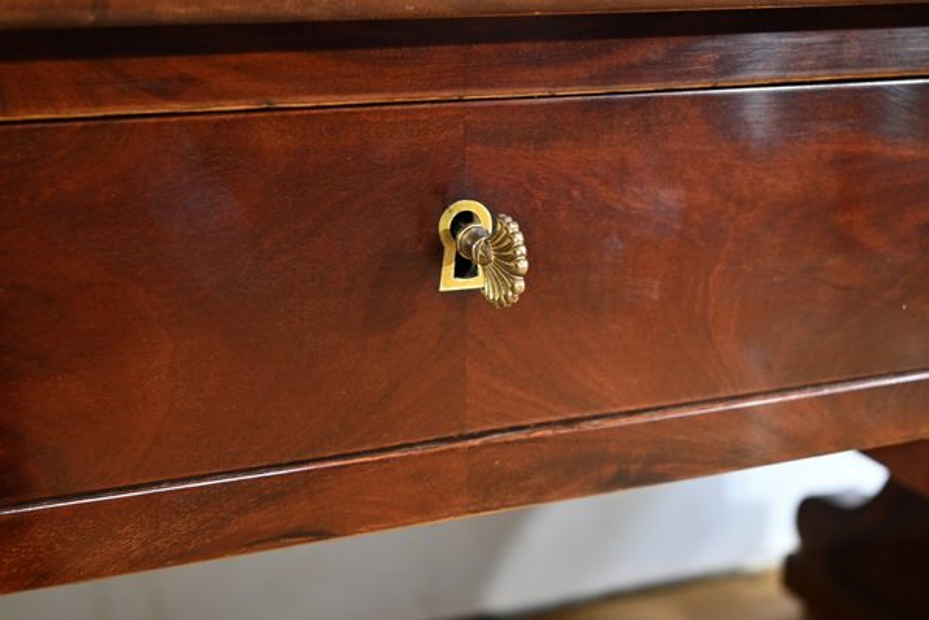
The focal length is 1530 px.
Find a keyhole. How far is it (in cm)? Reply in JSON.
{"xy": [459, 259], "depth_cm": 49.6}
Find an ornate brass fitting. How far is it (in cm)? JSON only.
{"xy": [483, 253], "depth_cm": 47.7}
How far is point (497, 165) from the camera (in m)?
0.491
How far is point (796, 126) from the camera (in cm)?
52.2
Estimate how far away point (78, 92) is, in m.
0.444
